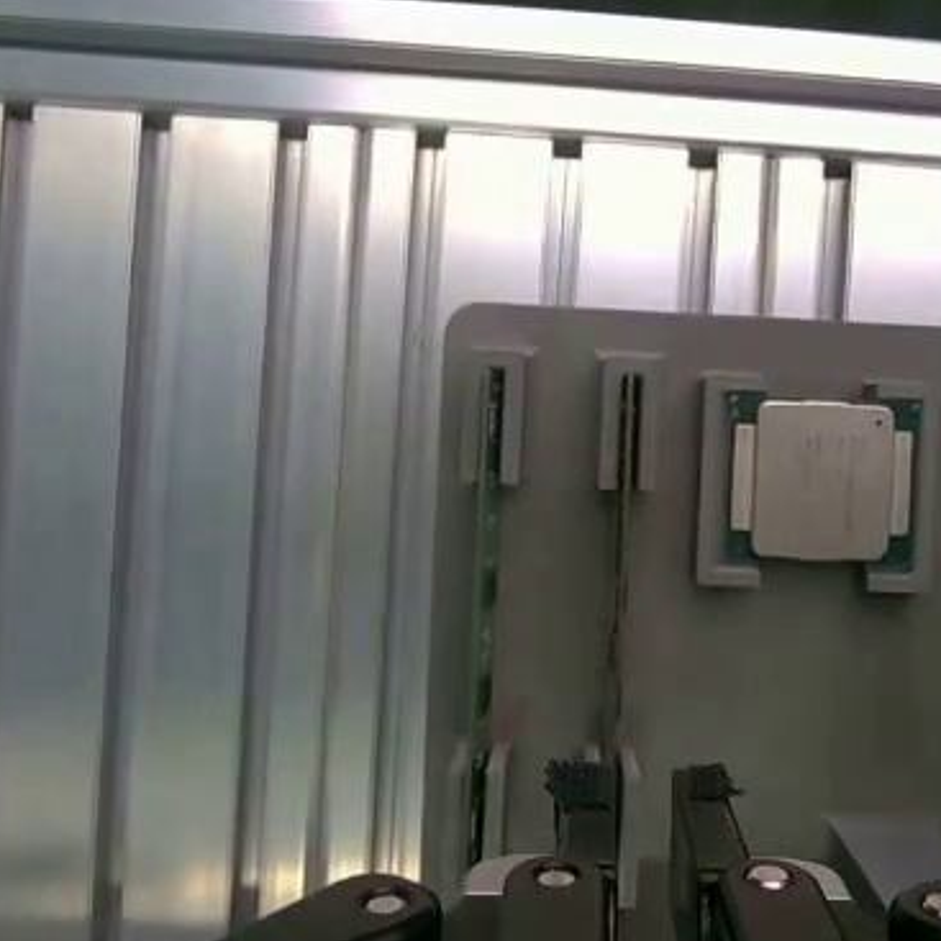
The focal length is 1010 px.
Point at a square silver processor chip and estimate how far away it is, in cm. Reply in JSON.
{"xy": [826, 457], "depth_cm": 27.4}
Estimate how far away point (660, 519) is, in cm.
28.5
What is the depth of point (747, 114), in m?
0.296
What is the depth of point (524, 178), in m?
0.294
